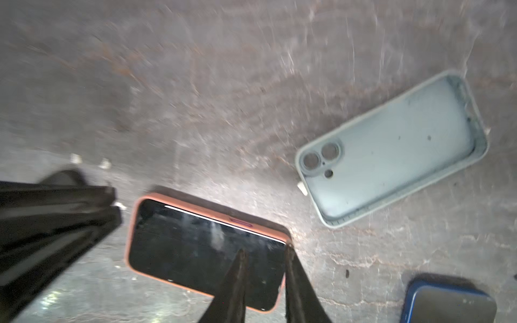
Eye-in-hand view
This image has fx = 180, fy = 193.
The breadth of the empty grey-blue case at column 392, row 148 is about 8 cm.
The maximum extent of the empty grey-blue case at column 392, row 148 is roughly 16 cm.
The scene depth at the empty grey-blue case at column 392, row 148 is 16 cm.
